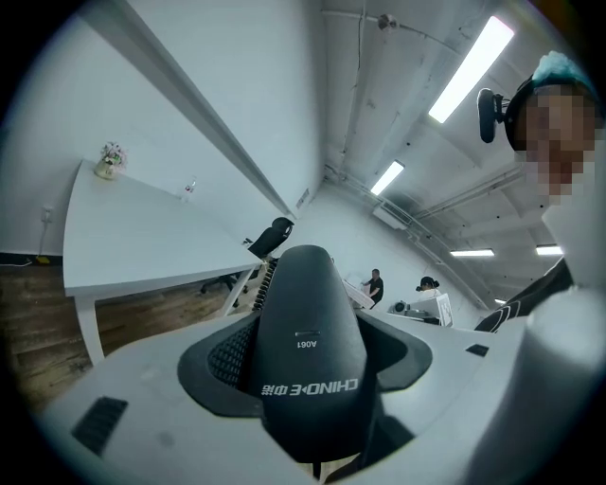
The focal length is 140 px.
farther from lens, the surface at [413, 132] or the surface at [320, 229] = surface at [320, 229]
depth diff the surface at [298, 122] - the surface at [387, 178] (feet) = -2
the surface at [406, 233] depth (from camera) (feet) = 12
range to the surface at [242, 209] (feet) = 6
